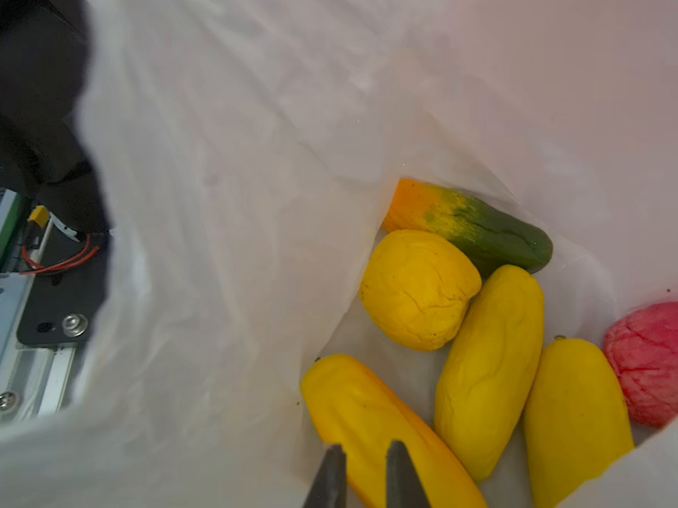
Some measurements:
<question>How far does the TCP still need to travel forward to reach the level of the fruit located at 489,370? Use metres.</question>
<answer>~0.097 metres</answer>
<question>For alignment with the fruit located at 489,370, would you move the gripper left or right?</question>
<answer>right</answer>
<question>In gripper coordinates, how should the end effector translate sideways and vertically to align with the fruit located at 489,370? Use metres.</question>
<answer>0.070 metres to the right, then 0.060 metres down</answer>
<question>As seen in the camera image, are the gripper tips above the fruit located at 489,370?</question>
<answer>no</answer>
